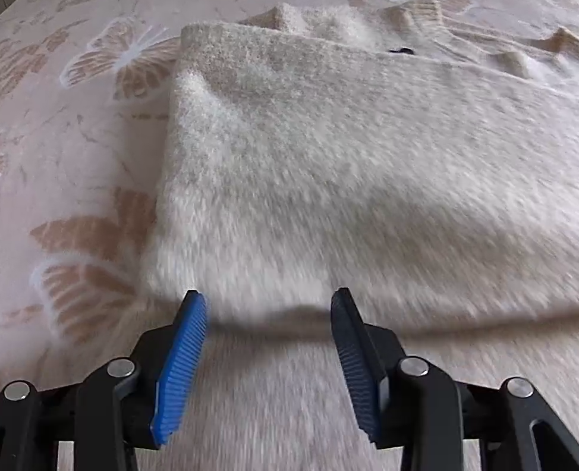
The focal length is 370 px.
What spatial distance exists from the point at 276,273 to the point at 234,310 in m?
0.020

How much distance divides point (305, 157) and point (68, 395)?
0.127m

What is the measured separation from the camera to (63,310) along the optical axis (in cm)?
14.6

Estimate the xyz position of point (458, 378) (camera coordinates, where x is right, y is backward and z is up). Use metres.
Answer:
(0.065, -0.123, -0.056)

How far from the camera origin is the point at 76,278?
15.4 centimetres

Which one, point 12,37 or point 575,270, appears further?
point 12,37

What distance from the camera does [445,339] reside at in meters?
0.130

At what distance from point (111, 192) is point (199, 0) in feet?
0.743

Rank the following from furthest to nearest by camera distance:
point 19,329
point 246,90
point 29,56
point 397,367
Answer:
point 29,56 > point 246,90 > point 19,329 > point 397,367

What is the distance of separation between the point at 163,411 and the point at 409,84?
18.6 centimetres

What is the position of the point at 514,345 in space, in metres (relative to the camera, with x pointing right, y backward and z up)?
(0.094, -0.127, -0.047)

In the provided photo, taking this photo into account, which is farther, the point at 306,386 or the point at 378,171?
the point at 378,171

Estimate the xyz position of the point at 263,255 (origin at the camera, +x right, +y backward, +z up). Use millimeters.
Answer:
(-10, -137, -7)

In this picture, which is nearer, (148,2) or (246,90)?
(246,90)

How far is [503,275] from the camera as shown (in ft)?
0.412

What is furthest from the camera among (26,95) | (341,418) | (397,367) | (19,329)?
(26,95)

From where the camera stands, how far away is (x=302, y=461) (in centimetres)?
11.1

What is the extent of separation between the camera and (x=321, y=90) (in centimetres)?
17.8

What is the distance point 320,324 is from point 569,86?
0.276 meters

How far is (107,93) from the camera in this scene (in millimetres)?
219

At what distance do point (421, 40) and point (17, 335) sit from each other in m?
0.315

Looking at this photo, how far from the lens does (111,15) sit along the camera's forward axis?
28.3 cm

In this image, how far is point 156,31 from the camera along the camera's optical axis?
259 mm
